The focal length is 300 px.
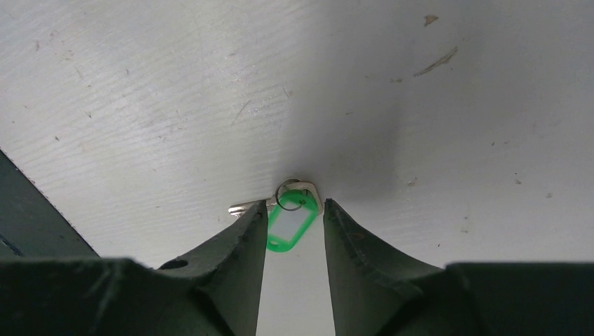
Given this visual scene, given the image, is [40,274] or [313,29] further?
[313,29]

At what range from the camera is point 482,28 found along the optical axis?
0.109 meters

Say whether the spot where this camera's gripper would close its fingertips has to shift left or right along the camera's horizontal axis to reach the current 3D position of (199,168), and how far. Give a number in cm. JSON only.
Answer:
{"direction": "left", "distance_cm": 5.1}

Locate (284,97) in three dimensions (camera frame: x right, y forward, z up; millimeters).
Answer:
(-6, 133, 32)

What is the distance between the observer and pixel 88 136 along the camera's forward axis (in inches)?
6.27

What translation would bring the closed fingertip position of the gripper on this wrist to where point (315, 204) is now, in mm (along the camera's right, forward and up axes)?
(11, 8, 0)

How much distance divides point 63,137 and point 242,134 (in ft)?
0.332

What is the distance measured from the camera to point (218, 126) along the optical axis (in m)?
0.145

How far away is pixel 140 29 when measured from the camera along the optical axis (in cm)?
12.6

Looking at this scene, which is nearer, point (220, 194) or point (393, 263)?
point (393, 263)

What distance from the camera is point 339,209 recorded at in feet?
0.420

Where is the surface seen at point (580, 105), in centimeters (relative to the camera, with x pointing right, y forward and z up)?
(11.2, 11.8, 2.6)

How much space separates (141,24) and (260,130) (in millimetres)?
66

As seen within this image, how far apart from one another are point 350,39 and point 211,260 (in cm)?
9.5

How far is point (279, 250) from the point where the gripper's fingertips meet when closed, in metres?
0.043

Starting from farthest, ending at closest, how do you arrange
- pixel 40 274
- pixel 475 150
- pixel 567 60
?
pixel 475 150, pixel 567 60, pixel 40 274

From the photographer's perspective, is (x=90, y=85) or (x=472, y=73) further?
(x=90, y=85)

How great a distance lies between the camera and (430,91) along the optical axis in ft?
0.405

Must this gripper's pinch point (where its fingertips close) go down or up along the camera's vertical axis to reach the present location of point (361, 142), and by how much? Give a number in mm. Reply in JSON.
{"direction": "up", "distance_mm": 31}

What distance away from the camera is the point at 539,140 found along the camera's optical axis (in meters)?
0.127

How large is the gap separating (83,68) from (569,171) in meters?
0.225

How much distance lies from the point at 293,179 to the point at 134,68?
0.090m

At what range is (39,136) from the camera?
0.536 ft

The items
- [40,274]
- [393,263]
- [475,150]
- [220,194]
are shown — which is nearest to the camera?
[40,274]

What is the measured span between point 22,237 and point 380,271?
0.263 m

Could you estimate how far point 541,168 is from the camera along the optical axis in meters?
0.134

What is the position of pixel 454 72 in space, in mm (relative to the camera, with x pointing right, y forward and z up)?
(62, 118, 39)
